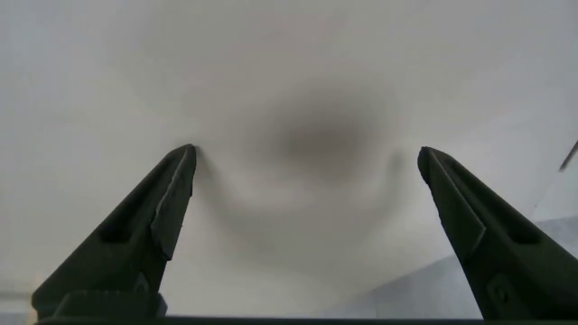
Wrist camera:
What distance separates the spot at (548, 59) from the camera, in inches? 6.6 inches.
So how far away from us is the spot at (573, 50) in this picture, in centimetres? 16.4 centimetres.
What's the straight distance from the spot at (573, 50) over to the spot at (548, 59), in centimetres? 1.3 centimetres.
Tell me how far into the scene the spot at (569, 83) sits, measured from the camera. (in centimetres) 18.5 centimetres.
